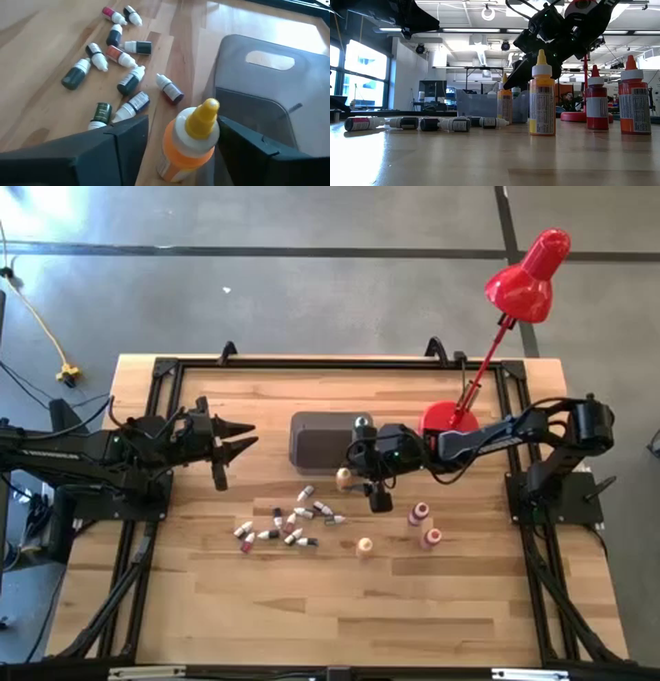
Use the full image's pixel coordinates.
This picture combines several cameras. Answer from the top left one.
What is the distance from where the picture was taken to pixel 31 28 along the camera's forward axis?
25.7 cm

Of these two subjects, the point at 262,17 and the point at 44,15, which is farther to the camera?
the point at 262,17

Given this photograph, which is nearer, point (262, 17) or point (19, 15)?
point (19, 15)

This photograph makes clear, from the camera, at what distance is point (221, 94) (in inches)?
9.06

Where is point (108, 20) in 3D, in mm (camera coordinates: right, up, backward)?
(-105, 129, -296)

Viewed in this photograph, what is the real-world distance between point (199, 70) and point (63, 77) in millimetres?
189

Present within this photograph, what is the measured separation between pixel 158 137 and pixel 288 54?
0.574ft

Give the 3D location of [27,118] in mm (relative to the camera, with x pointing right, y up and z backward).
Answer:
(-151, -27, -177)

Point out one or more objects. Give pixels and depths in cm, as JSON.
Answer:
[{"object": "stubby yellow-capped orange bottle", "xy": [188, 139], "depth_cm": 8.8}]

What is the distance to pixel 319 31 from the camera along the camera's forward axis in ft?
1.275

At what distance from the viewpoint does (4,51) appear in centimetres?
22.3

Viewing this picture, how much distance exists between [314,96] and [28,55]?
36.9cm

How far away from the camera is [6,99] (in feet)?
0.611

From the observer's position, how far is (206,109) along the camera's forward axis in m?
0.078

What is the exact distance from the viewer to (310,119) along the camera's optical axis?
20.9 cm

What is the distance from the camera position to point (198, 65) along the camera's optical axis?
26.3 centimetres

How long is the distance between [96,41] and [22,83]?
0.112 metres

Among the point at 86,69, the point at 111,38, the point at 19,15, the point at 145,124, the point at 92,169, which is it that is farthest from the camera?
the point at 19,15
